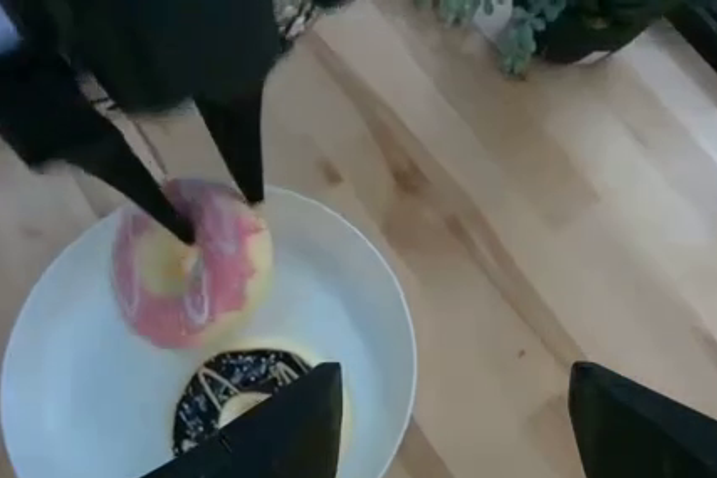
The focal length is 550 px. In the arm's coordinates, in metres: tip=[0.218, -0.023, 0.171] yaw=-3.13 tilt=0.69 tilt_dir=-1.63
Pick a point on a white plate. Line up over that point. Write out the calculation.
White plate: pixel (93, 384)
Where the gripper would land: (419, 446)
Error right in the picture ~ -0.163 m
Error up in the picture ~ 0.028 m
Picture right, in the arm's axes = (cos(yaw), sin(yaw)) = (cos(-3.13), sin(-3.13)) = (-1.000, -0.012)
Picture up, in the arm's axes = (-sin(yaw), cos(yaw)) = (0.012, -1.000)
Move = error right * picture right + error up * picture up = -0.163 * (-1.000, -0.012) + 0.028 * (0.012, -1.000) = (0.163, -0.026) m
New position = tip + move = (0.218, -0.023) + (0.163, -0.026) = (0.381, -0.049) m
Length of the move = sqrt(0.163**2 + (-0.026)**2) = 0.165 m
Lined up before the move (within 0.02 m)? 0.165 >= 0.02, so no
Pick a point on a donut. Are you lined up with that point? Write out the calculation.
Donut: pixel (190, 287)
Where the gripper would land: (419, 446)
Error right in the picture ~ -0.107 m
Error up in the picture ~ 0.066 m
Picture right, in the arm's axes = (cos(yaw), sin(yaw)) = (cos(-3.13), sin(-3.13)) = (-1.000, -0.012)
Picture up, in the arm's axes = (-sin(yaw), cos(yaw)) = (0.012, -1.000)
Move = error right * picture right + error up * picture up = -0.107 * (-1.000, -0.012) + 0.066 * (0.012, -1.000) = (0.108, -0.065) m
New position = tip + move = (0.218, -0.023) + (0.108, -0.065) = (0.326, -0.088) m
Length of the move = sqrt(0.108**2 + (-0.065)**2) = 0.126 m
Lined up (within 0.02 m)? 0.126 >= 0.02, so no
